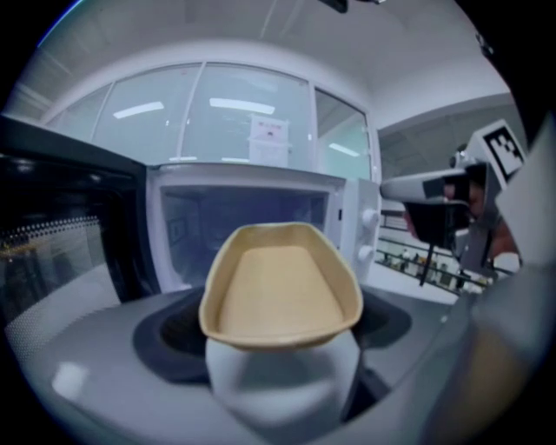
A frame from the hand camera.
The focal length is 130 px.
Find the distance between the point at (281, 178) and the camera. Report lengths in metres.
About 0.20 m from the camera.
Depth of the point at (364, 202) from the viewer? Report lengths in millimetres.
Roughly 227 mm.
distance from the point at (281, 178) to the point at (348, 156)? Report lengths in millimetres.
That's roughly 1702 mm.
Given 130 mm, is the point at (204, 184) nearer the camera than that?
No
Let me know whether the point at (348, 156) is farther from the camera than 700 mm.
Yes
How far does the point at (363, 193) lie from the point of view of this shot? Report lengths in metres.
It's about 0.22 m away.
